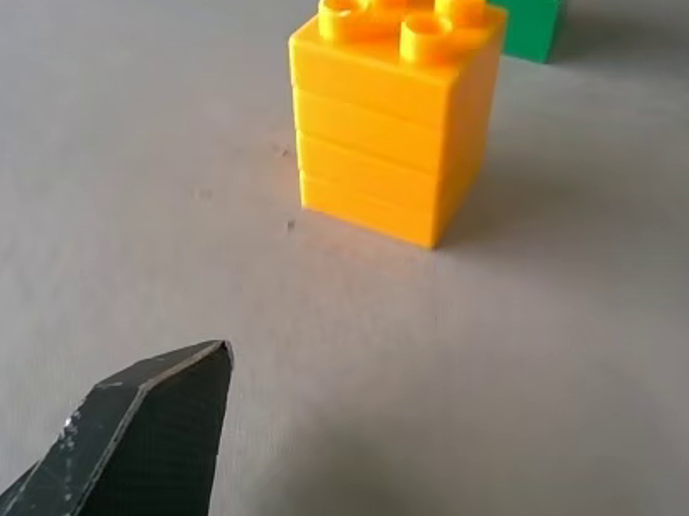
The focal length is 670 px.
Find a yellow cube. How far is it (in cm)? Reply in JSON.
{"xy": [395, 117], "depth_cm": 12.5}
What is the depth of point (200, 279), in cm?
13.4
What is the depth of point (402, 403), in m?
0.116
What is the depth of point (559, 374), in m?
0.120
